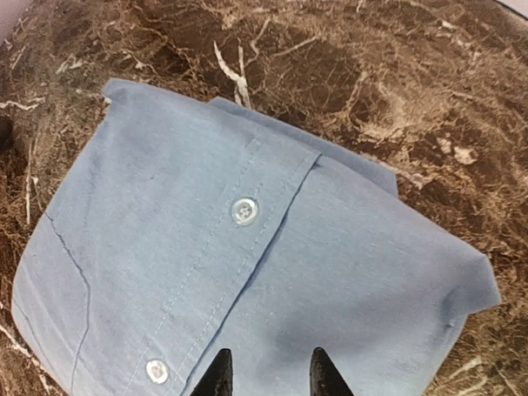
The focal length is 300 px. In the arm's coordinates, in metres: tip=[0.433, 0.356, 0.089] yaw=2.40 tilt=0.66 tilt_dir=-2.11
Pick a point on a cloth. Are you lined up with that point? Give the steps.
Cloth: pixel (142, 273)
Going straight down, the gripper lands at: (281, 342)
Offset right in the image ~ -0.070 m
Offset up in the image ~ 0.029 m
Image right, in the arm's axes = (cos(yaw), sin(yaw)) = (cos(2.40), sin(2.40)) = (-0.737, 0.675)
Image up, in the arm's axes = (-sin(yaw), cos(yaw)) = (-0.675, -0.737)
Move = offset right * image right + offset up * image up = -0.070 * (-0.737, 0.675) + 0.029 * (-0.675, -0.737) = (0.032, -0.069) m
Target = tip + move = (0.433, 0.356) + (0.032, -0.069) = (0.465, 0.287) m
Length of the move = sqrt(0.032**2 + (-0.069)**2) = 0.076 m
Lined up (within 0.02 m)? 0.076 >= 0.02, so no
